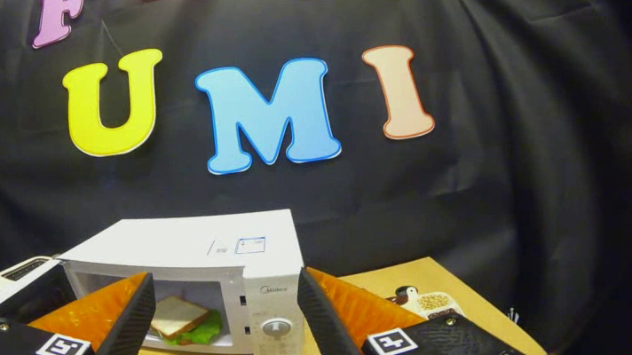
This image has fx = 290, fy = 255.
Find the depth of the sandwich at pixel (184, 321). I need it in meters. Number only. 0.398
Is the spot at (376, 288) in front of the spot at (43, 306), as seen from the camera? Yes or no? no
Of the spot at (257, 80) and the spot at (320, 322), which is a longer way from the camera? spot at (257, 80)
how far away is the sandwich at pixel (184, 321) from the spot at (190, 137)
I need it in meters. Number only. 0.492
